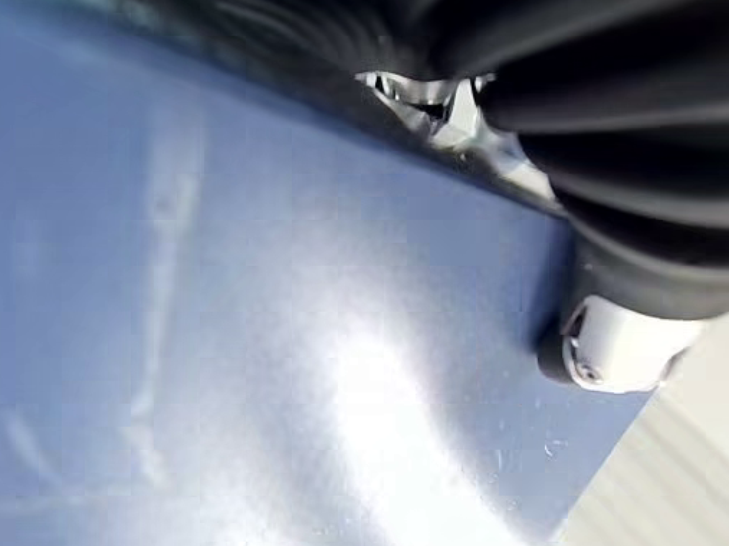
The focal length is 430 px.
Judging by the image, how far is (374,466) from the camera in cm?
8.3

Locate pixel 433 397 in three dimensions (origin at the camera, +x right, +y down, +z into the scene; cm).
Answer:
(1.4, 2.5, 8.5)

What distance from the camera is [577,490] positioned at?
11.8 centimetres

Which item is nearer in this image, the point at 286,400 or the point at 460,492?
the point at 286,400

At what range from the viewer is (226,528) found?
0.236ft

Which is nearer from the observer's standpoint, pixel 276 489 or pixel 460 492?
pixel 276 489

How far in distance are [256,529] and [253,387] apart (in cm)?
2.9

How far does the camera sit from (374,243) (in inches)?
2.58

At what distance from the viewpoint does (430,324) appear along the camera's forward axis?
79mm

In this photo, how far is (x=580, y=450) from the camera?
0.370ft

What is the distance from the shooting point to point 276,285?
6.3 cm

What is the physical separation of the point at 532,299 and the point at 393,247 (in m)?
0.04

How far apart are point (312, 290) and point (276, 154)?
21 millimetres

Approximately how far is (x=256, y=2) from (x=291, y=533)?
3.27 inches

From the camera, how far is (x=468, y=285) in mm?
80

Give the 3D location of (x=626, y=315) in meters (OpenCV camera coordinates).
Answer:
(0.059, 0.009, 0.093)

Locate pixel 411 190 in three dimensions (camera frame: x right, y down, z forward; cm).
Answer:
(0.7, -1.2, 6.3)

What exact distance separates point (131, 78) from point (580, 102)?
0.06 m

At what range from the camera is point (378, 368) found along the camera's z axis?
0.249ft

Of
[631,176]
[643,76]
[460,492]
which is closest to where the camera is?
[643,76]

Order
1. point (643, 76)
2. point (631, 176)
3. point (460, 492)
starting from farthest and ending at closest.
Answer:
1. point (460, 492)
2. point (631, 176)
3. point (643, 76)

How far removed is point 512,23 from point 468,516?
0.353ft
